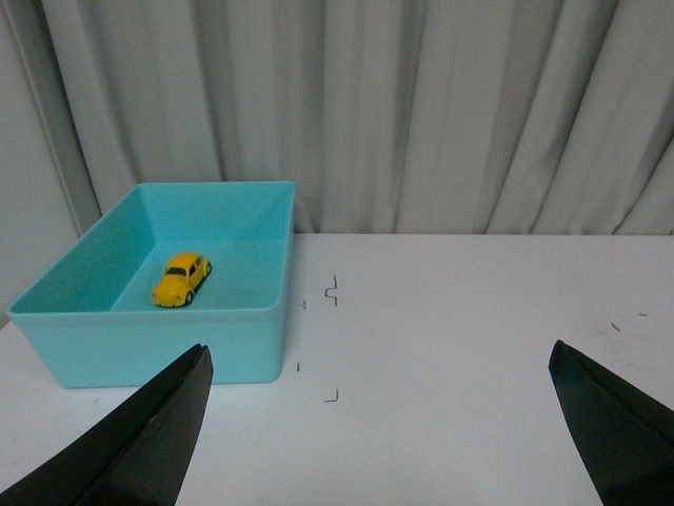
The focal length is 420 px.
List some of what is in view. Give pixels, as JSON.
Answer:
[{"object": "turquoise bin", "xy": [159, 349]}]

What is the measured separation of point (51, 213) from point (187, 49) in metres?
0.294

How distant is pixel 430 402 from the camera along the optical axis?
16.19 inches

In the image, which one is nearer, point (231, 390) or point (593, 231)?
point (231, 390)

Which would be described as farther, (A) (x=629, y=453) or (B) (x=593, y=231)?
(B) (x=593, y=231)

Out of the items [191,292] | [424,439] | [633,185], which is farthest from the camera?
[633,185]

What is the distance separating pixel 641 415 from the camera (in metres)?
0.075

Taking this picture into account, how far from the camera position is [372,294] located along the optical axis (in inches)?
22.75

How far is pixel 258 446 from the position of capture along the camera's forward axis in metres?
0.367

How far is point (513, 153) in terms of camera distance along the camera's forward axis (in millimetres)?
605

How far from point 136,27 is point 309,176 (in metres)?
0.278

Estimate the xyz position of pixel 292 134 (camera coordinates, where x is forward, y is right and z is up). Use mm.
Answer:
(567, -60, 168)

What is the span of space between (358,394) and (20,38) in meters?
0.541

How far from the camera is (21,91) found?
0.493 metres

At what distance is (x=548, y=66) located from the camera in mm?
520

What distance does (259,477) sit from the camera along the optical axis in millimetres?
343

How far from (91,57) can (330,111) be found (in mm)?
289

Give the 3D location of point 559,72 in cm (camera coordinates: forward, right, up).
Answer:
(52.0, 27.9, 23.3)
